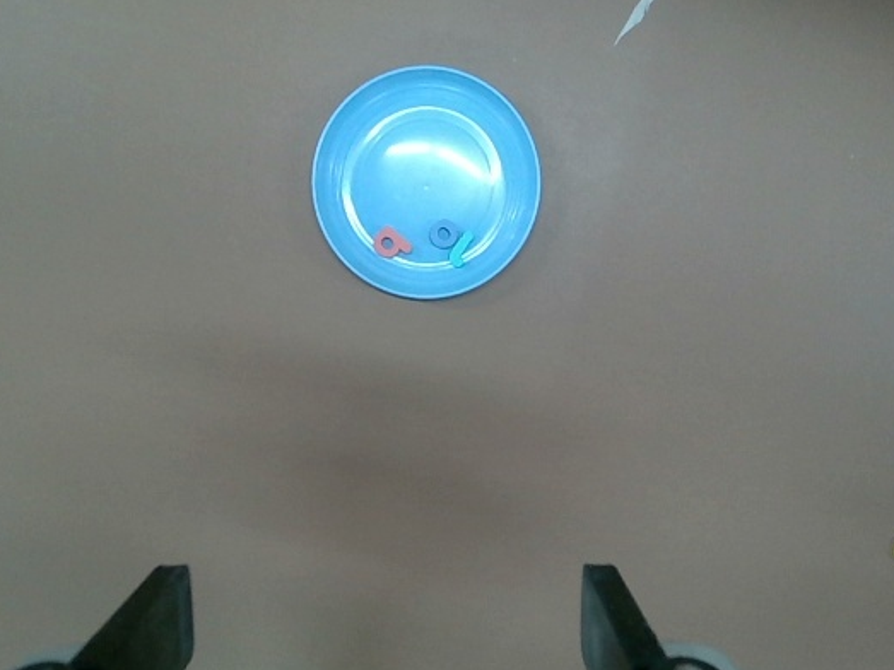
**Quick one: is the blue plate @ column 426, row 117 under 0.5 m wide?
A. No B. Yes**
B

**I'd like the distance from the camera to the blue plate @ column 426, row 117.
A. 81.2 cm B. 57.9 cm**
B

